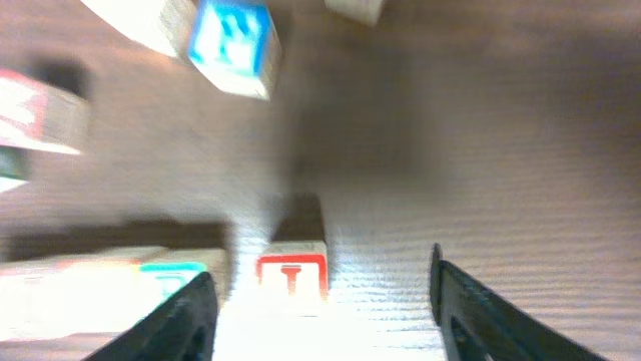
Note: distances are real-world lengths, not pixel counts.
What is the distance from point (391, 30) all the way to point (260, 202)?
11.2 cm

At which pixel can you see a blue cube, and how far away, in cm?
[232,37], 14.0 cm

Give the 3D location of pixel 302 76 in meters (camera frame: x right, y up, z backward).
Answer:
(-0.007, 0.053, -0.170)

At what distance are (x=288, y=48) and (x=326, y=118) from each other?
42 mm

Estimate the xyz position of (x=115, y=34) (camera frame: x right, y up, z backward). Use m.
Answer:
(-0.109, 0.078, -0.174)

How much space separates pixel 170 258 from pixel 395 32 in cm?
15.7

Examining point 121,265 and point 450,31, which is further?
point 450,31

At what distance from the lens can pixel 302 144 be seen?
168 millimetres

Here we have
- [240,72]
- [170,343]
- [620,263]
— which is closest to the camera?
[170,343]

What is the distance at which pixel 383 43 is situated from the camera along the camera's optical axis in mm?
169

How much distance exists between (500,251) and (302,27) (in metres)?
0.15

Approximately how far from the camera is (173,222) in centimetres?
16.9

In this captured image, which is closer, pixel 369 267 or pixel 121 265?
pixel 121 265

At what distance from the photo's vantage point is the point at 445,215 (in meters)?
0.16

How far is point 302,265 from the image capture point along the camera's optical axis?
5.42 inches

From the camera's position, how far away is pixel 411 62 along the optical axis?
0.17 m

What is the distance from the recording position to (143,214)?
17.0cm

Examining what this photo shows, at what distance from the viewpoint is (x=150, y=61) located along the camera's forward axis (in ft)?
0.57
